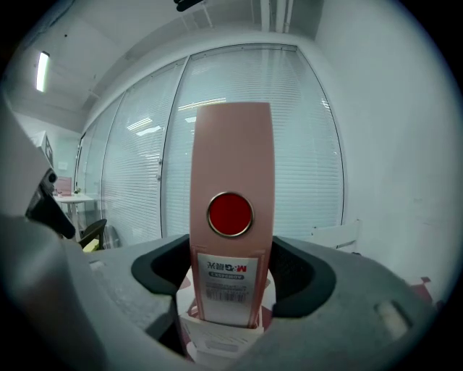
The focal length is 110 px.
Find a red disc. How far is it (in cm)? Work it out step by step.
Pixel: (230, 214)
Endpoints: (207, 214), (252, 214)
Size in the image = 252 − 207 = 45 px
Real size ≈ 2.8 cm
Distance from the camera = focal length × real size / size in the image = 110 × 2.8 / 45 = 6.8 cm
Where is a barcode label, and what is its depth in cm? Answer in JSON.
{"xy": [228, 278], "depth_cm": 6.4}
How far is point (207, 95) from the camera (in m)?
0.639
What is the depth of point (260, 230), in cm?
6.3
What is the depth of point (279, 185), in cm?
51.9
